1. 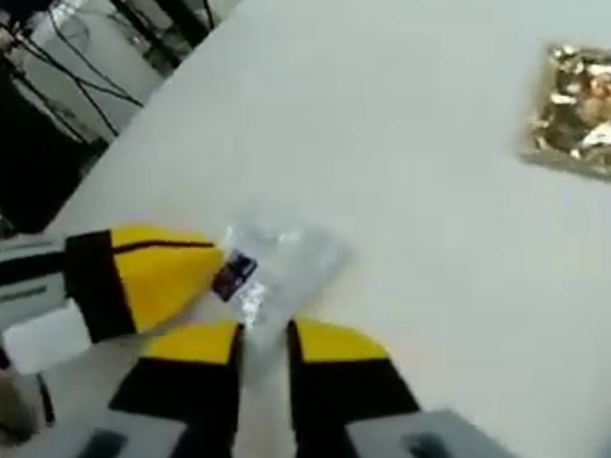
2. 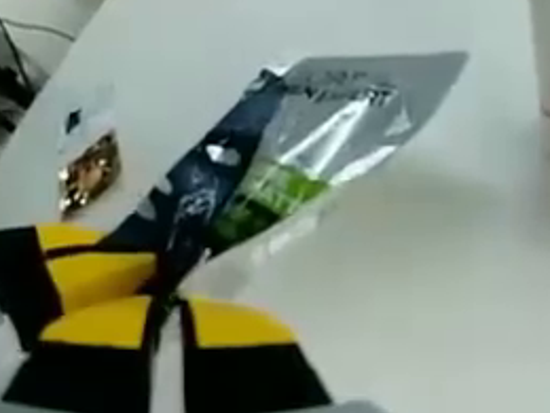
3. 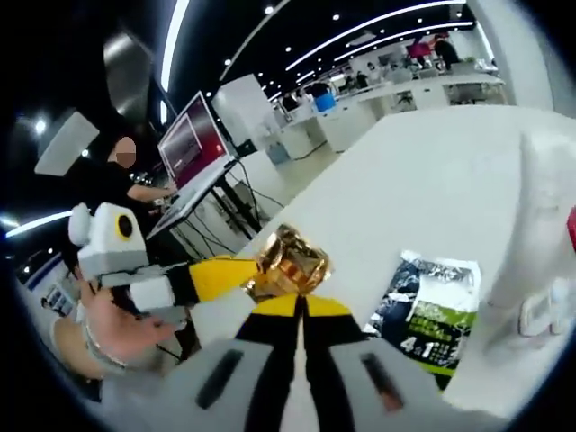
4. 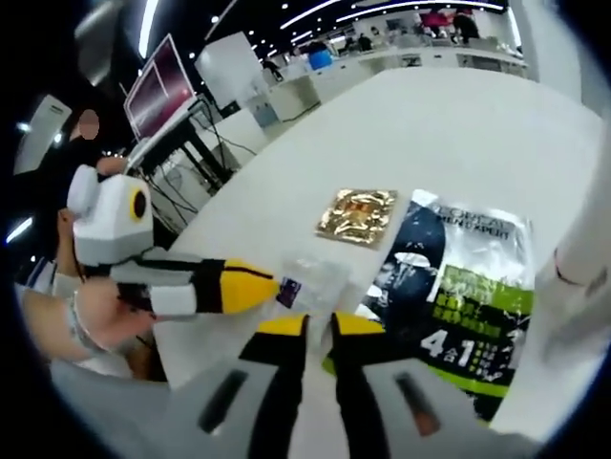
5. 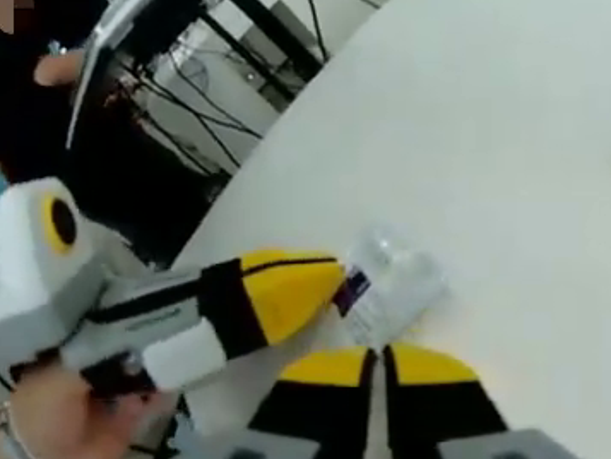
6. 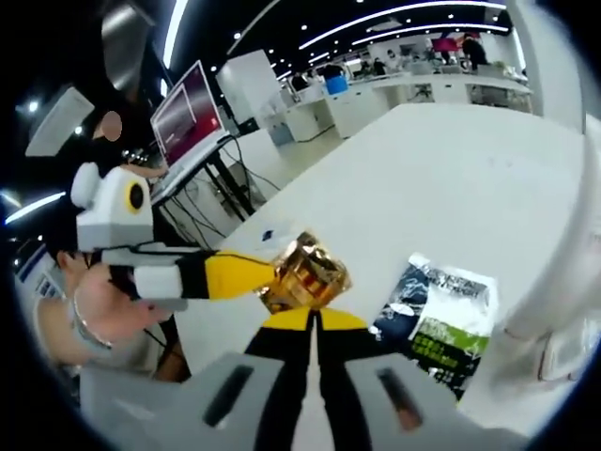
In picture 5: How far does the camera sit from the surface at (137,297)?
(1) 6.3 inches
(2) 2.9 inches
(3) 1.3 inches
1
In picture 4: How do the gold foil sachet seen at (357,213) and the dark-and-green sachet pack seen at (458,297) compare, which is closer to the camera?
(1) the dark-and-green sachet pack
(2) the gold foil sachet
1
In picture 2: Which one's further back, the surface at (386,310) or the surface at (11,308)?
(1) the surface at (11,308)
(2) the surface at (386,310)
2
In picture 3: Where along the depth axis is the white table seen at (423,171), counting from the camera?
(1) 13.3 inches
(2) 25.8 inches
1
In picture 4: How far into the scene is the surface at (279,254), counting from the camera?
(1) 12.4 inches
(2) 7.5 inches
2
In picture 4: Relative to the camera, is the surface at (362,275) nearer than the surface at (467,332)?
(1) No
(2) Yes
1
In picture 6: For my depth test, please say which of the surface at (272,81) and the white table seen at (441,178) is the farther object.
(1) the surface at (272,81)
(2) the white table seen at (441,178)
1
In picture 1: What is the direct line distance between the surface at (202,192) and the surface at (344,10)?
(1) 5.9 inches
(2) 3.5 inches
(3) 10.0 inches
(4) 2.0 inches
1
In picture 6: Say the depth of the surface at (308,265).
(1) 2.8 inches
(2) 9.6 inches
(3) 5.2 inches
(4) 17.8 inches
3
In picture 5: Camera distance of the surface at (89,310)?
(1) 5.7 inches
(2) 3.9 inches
1
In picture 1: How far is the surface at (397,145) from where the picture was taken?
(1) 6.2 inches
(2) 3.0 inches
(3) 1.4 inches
1
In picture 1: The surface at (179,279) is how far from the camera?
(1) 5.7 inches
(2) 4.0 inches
1
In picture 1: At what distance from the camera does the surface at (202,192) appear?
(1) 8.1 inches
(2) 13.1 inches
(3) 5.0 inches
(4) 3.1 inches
1
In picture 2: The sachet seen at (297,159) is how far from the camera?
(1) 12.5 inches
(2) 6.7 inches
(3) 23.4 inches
2
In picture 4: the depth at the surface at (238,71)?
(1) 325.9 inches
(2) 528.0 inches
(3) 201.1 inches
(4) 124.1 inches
4
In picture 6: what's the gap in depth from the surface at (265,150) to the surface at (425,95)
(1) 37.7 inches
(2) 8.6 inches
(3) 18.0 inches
1
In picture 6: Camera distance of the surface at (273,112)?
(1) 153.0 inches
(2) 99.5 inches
1
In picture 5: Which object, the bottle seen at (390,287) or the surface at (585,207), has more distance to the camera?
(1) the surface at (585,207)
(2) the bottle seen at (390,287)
2
